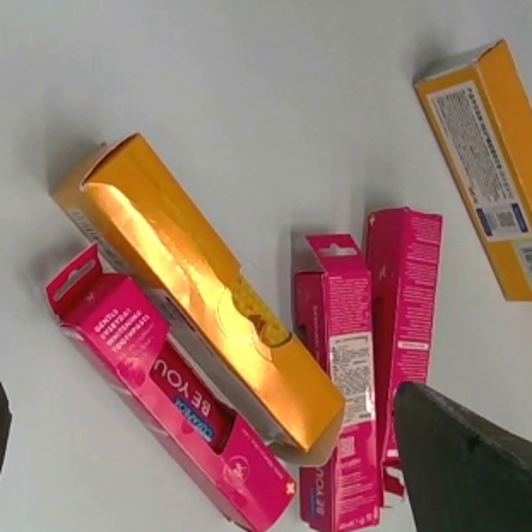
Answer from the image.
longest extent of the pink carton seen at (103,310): 7 inches
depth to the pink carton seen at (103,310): 12 inches
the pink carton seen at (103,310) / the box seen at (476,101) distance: 11 inches
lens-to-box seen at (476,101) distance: 17 inches
